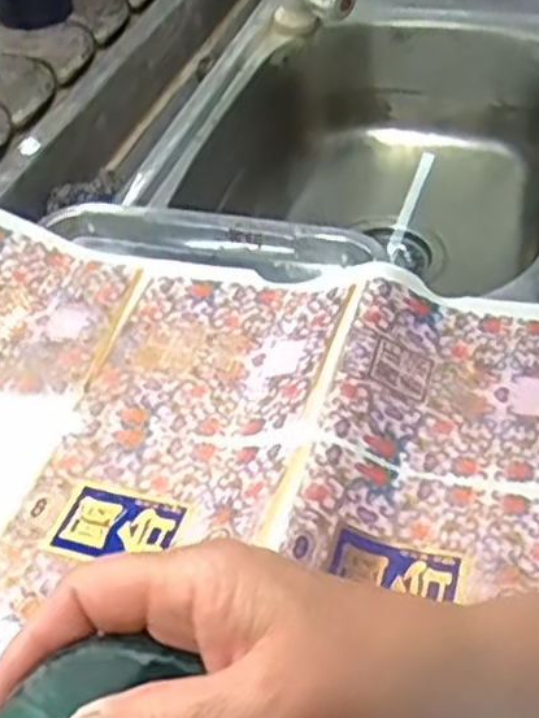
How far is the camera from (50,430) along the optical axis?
51.7 cm

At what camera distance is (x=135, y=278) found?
2.023 ft

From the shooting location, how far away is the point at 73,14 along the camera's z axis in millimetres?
926

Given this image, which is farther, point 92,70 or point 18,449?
point 92,70

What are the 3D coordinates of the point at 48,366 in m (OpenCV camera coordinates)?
(-0.136, 0.005, 0.556)

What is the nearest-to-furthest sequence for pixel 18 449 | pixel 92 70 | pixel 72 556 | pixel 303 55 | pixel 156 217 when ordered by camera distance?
pixel 72 556, pixel 18 449, pixel 156 217, pixel 92 70, pixel 303 55

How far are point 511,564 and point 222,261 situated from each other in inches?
11.83

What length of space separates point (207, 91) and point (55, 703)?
2.276 ft

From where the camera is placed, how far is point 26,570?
0.45 metres

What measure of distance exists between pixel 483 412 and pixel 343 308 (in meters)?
0.11

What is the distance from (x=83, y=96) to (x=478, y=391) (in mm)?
452

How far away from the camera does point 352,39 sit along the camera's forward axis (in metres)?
0.88

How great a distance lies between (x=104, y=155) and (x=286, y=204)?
259 mm

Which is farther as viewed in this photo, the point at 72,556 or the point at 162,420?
the point at 162,420

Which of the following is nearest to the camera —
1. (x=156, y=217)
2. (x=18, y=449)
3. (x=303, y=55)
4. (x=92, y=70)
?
(x=18, y=449)

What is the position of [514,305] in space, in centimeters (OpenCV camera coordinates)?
(15.5, -3.4, 55.9)

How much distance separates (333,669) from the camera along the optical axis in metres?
0.22

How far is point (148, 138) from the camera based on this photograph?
0.81m

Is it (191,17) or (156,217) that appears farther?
(191,17)

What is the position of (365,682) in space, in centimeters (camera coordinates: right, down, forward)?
(2.4, 8.3, 22.3)

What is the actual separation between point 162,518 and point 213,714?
0.837 feet

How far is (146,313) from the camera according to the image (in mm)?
590

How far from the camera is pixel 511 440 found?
1.563 feet
